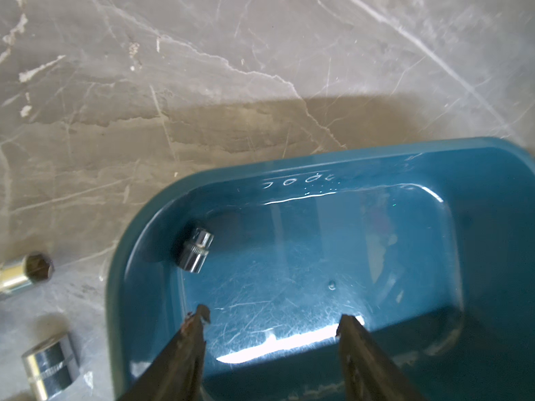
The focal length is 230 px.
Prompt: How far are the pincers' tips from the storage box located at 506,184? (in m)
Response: 0.168

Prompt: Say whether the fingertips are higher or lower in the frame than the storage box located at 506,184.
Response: lower

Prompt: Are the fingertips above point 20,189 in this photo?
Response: no

